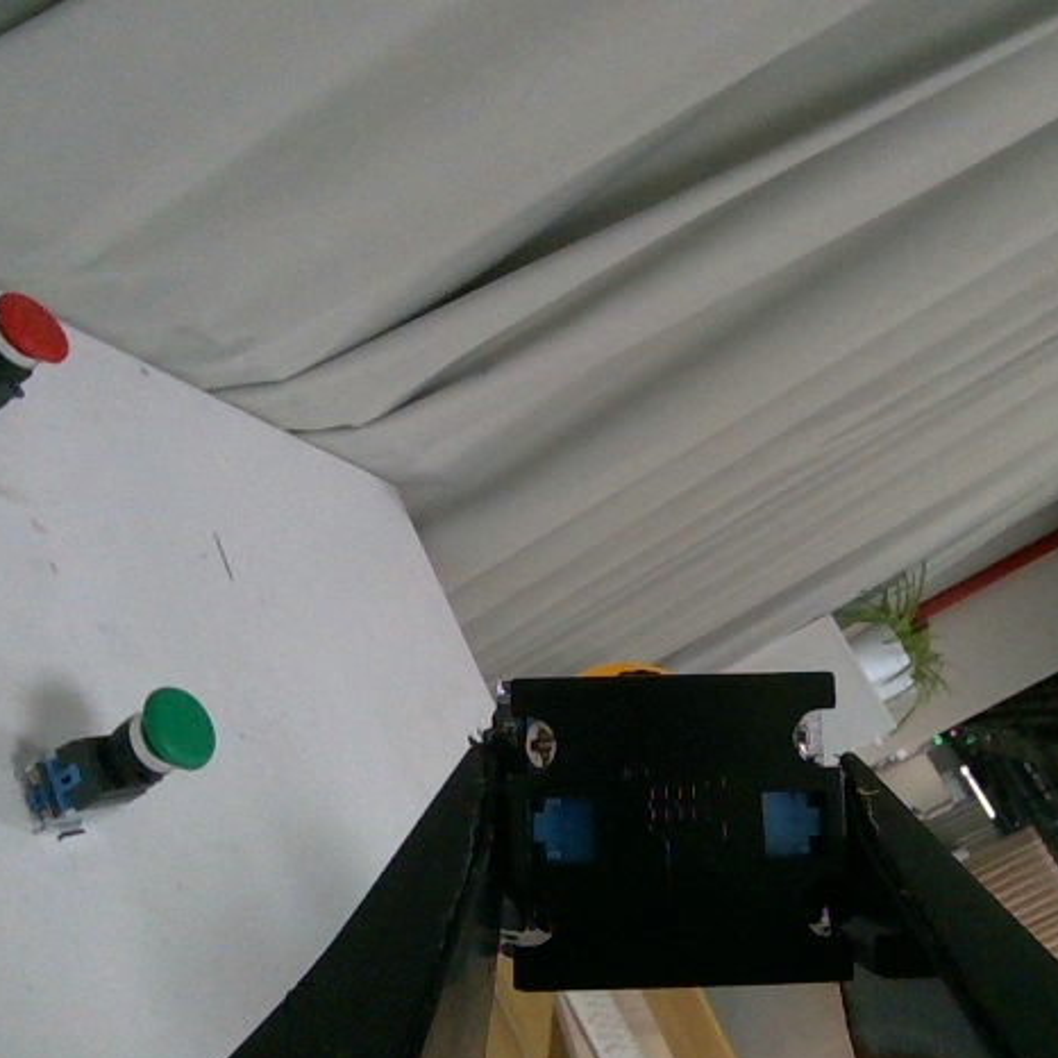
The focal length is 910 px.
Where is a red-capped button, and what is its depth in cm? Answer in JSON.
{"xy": [32, 330], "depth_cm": 43.1}
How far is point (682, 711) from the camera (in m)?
0.089
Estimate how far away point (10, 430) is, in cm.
48.7
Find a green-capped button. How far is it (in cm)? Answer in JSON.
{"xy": [178, 732], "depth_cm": 38.0}
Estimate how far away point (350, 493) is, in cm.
86.1
